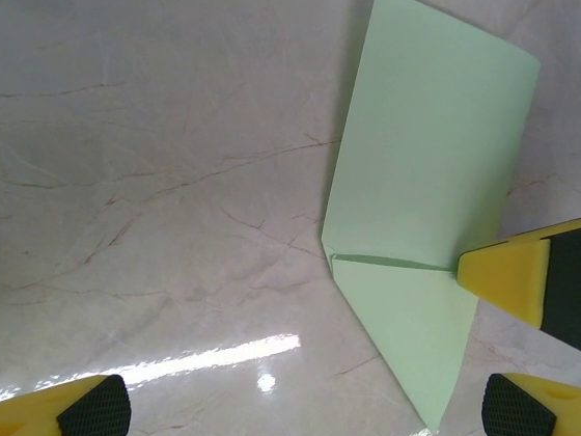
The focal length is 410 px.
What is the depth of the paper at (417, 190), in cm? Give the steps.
True size ≈ 15.1 cm
Edge pixels: (377, 347), (460, 22)
Apparent size = √((460 − 377)² + (347 − 22)²) = 335 px
Distance from the camera = focal length × true size / apparent size = 410 × 15.1 / 335 = 18.5 cm
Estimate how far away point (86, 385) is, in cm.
8.2
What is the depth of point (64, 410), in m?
0.071
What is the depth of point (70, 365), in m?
0.122
